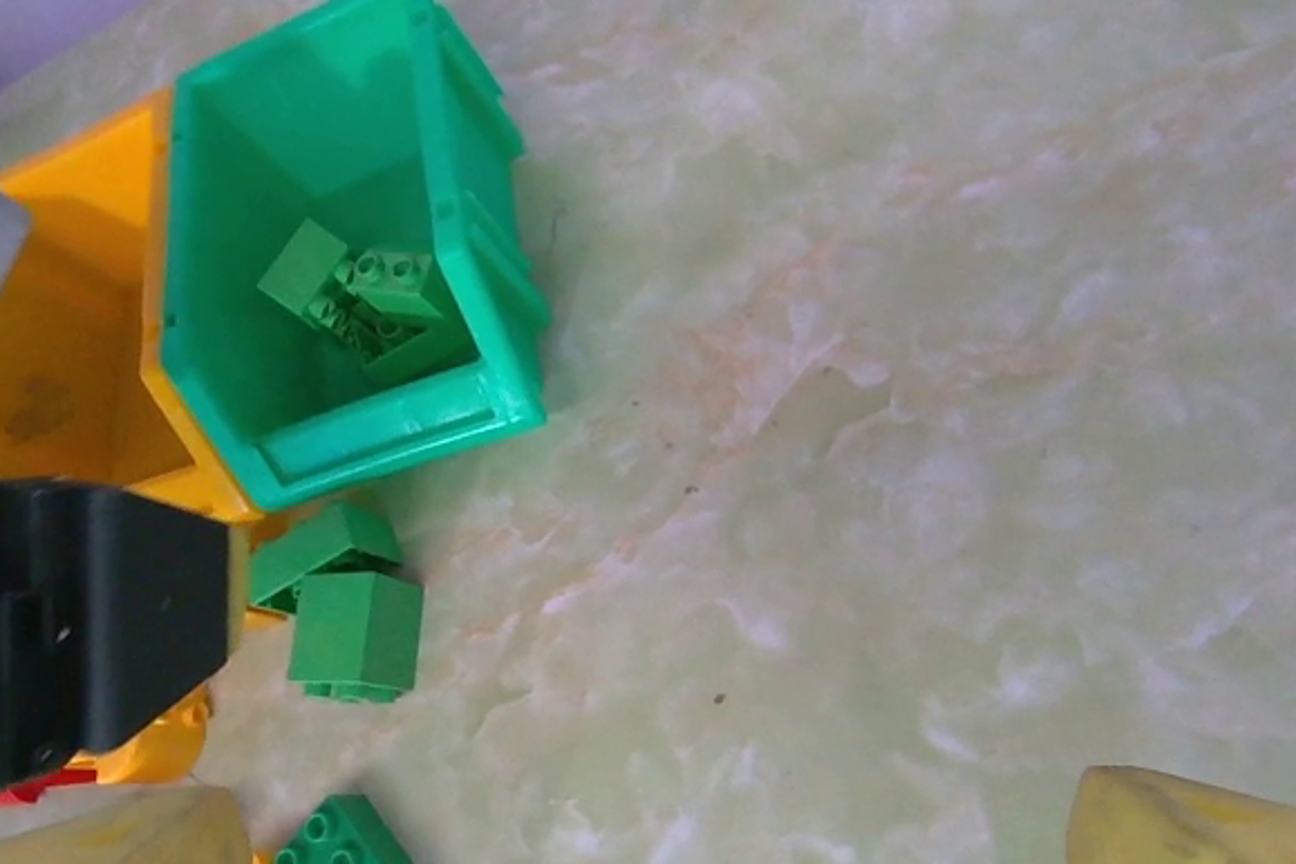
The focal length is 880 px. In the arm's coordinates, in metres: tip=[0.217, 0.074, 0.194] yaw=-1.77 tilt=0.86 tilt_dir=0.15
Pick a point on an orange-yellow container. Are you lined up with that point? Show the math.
Orange-yellow container: pixel (59, 390)
Going straight down, the gripper lands at: (889, 805)
Error right in the image ≈ -0.341 m
Error up in the image ≈ 0.182 m
Image right, in the arm's axes = (cos(yaw), sin(yaw)) = (cos(-1.77), sin(-1.77)) = (-0.198, -0.980)
Image up, in the arm's axes = (-sin(yaw), cos(yaw)) = (0.980, -0.198)
Move = error right · image right + error up · image up = -0.341 · (-0.198, -0.980) + 0.182 · (0.980, -0.198) = (0.246, 0.298) m
New position = tip + move = (0.217, 0.074) + (0.246, 0.298) = (0.463, 0.372) m
Length of the move = √(0.246² + 0.298²) = 0.386 m
Lined up (within 0.02 m)? 0.386 ≥ 0.02, so no
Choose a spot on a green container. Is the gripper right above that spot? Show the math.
Green container: pixel (357, 119)
Going straight down, the gripper lands at: (889, 805)
Error right in the image ≈ -0.188 m
Error up in the image ≈ 0.282 m
Image right, in the arm's axes = (cos(yaw), sin(yaw)) = (cos(-1.77), sin(-1.77)) = (-0.198, -0.980)
Image up, in the arm's axes = (-sin(yaw), cos(yaw)) = (0.980, -0.198)
Move = error right · image right + error up · image up = -0.188 · (-0.198, -0.980) + 0.282 · (0.980, -0.198) = (0.314, 0.128) m
New position = tip + move = (0.217, 0.074) + (0.314, 0.128) = (0.531, 0.202) m
Length of the move = √(0.314² + 0.128²) = 0.339 m
Lined up (within 0.02 m)? 0.339 ≥ 0.02, so no
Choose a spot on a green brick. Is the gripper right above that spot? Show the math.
Green brick: pixel (343, 540)
Going straight down, the gripper lands at: (889, 805)
Error right in the image ≈ -0.176 m
Error up in the image ≈ 0.093 m
Image right, in the arm's axes = (cos(yaw), sin(yaw)) = (cos(-1.77), sin(-1.77)) = (-0.198, -0.980)
Image up, in the arm's axes = (-sin(yaw), cos(yaw)) = (0.980, -0.198)
Move = error right · image right + error up · image up = -0.176 · (-0.198, -0.980) + 0.093 · (0.980, -0.198) = (0.126, 0.154) m
New position = tip + move = (0.217, 0.074) + (0.126, 0.154) = (0.343, 0.228) m
Length of the move = √(0.126² + 0.154²) = 0.199 m
Lined up (within 0.02 m)? 0.199 ≥ 0.02, so no
